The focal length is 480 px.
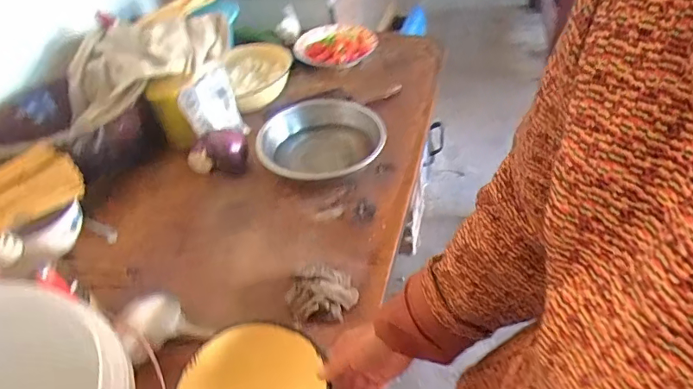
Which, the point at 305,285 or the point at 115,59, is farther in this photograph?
the point at 115,59

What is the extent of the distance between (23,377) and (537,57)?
2424mm

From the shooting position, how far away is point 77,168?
81.6 centimetres

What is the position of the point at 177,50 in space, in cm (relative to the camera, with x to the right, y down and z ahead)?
(-37.3, -31.8, 106.1)

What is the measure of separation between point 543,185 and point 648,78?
5.07 inches

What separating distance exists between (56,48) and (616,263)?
1393mm

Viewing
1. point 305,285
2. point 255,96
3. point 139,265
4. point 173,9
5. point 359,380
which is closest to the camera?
point 359,380

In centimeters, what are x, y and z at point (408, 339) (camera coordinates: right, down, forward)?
(6.2, 14.6, 48.3)

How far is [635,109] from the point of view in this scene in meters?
0.213

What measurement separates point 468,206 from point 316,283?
111.3 centimetres

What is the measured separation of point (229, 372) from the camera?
56.1cm

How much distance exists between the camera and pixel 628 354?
19.7cm

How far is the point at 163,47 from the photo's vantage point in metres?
1.059

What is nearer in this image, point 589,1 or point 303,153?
point 589,1

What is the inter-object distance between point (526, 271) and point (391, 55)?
34.86 inches

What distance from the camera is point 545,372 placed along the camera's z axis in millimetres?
260

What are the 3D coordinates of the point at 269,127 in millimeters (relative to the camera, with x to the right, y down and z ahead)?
(-151, -132, 942)

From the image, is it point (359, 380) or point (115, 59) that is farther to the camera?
point (115, 59)

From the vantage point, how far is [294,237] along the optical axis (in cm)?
80.9

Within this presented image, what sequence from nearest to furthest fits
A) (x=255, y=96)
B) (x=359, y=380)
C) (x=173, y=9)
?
(x=359, y=380) < (x=255, y=96) < (x=173, y=9)

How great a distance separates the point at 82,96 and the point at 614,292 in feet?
3.745

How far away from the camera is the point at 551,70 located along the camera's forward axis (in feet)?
0.947

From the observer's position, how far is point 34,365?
49.7 centimetres
